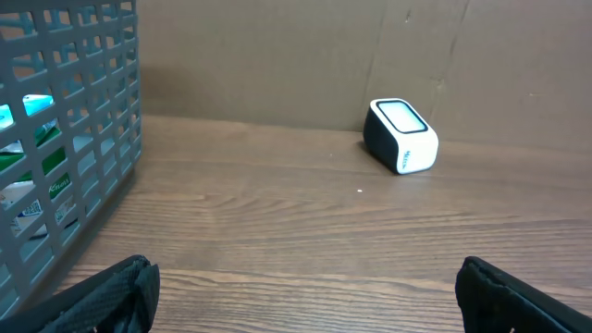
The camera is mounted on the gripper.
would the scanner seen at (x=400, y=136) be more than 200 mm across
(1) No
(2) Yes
(1) No
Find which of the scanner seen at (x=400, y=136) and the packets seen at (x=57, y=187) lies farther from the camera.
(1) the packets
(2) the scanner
(2) the scanner
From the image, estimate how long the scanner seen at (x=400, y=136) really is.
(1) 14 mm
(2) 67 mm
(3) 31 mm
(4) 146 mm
(4) 146 mm
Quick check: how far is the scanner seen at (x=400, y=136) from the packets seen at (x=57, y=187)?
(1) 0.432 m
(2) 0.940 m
(1) 0.432 m
